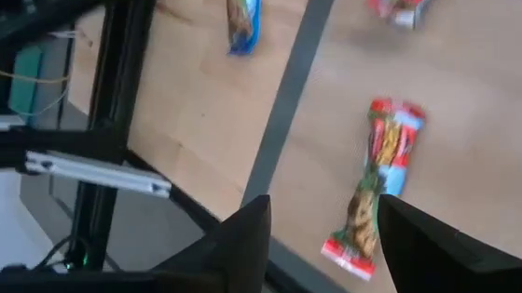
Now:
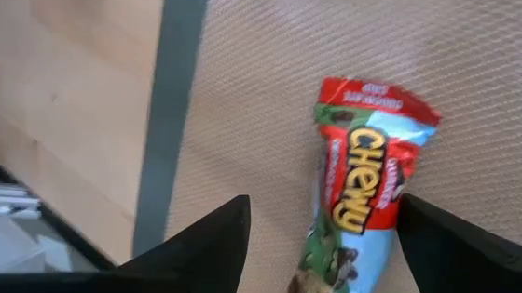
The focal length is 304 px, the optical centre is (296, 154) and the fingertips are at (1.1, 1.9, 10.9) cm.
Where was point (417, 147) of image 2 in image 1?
[416, 129]
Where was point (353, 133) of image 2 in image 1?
[386, 122]
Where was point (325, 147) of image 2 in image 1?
[372, 130]
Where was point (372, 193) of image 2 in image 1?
[394, 150]
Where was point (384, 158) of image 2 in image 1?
[400, 133]
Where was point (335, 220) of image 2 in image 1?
[376, 163]
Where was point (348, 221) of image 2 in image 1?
[382, 162]
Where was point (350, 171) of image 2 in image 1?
[384, 140]
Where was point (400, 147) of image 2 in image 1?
[407, 128]
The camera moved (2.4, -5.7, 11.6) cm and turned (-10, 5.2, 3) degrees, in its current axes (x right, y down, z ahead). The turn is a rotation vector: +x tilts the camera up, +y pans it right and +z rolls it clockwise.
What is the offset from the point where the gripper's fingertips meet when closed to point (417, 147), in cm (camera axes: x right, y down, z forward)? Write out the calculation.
In image 1: (416, 129)
Lens distortion: small
Without the rotation = (416, 129) rotated by (10, -5.2, -3) degrees = (385, 70)
Parallax in y = 70 − 147 = -77 px
Pixels from centre = 70 − 154 = -84 px
Depth = (focal length × move down − pixels from centre × move ahead) / parallax = (304 × (-5.7) − (-84) × 11.6) / (-77) = (-1732.8 − (-974.4)) / (-77) = -758.4 / (-77) = 9.8 cm
Right of the camera = (x − centre x) × depth / focal length = (417 − 296) × 9.8 / 304 = 3.9 cm
Down from the camera = (y − centre y) × depth / focal length = (147 − 154) × 9.8 / 304 = -0.2 cm
Offset = (right, down, depth) − fingertips = (3.9, -0.2, 9.8) − (1.1, 1.9, 10.9) = (2.8, -2.1, -1.1) cm
Would the fingertips close on that exact spot? no
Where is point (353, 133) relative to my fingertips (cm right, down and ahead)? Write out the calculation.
In image 1: (386, 122)
Lens distortion: small
Without the rotation = (386, 122) rotated by (10, -5.2, -3) degrees = (356, 64)
Parallax in y = 64 − 133 = -69 px
Pixels from centre = 64 − 154 = -90 px
Depth = (focal length × move down − pixels from centre × move ahead) / parallax = (304 × (-5.7) − (-90) × 11.6) / (-69) = (-1732.8 − (-1044)) / (-69) = -688.8 / (-69) = 10.0 cm
Right of the camera = (x − centre x) × depth / focal length = (353 − 296) × 10.0 / 304 = 1.9 cm
Down from the camera = (y − centre y) × depth / focal length = (133 − 154) × 10.0 / 304 = -0.7 cm
Offset = (right, down, depth) − fingertips = (1.9, -0.7, 10.0) − (1.1, 1.9, 10.9) = (0.8, -2.6, -0.9) cm
Would the fingertips close on that exact spot? no
